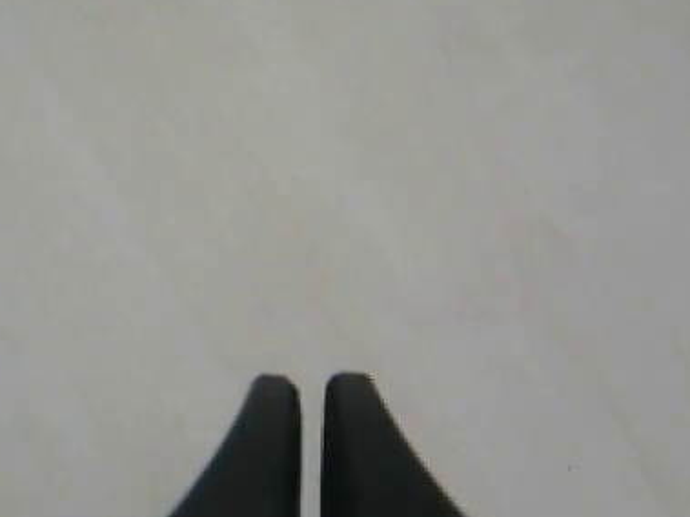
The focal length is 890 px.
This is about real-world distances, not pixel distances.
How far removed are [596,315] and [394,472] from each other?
0.700ft

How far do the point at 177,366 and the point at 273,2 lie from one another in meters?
0.122

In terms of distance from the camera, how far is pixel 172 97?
0.938 feet

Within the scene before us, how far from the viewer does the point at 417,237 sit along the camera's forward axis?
11.39 inches

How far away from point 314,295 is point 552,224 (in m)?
0.080

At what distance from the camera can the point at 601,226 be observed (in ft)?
0.951

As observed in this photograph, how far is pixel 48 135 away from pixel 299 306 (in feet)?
0.323

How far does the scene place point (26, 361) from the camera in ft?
0.953

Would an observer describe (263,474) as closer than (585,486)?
Yes

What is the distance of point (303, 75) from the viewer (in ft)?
0.938

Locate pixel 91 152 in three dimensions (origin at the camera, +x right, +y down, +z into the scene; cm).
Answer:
(-8.2, -3.4, 28.7)

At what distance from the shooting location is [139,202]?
0.288m

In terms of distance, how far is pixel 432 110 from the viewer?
287 millimetres

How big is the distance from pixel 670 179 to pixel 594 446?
8.9 centimetres

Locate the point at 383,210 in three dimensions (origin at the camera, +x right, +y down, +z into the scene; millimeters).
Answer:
(12, -16, 289)

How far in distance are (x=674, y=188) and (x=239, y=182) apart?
139 mm

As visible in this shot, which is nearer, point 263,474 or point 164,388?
point 263,474

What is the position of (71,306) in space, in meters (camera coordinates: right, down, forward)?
(-0.088, 0.016, 0.290)

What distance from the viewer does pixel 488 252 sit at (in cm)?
29.0

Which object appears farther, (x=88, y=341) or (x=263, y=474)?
(x=88, y=341)

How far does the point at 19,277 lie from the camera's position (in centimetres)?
28.9
